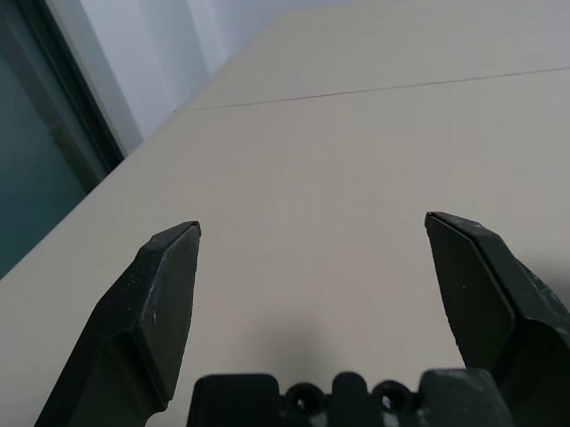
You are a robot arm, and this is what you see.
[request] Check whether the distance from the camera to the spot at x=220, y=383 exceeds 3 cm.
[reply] yes
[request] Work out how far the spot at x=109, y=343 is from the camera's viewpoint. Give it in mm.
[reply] about 74 mm
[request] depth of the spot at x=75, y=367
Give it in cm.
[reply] about 7.0 cm
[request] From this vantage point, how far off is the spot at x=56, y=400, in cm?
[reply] about 6.6 cm
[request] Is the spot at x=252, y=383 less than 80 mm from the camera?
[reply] yes
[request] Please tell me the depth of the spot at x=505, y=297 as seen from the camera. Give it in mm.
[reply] about 81 mm
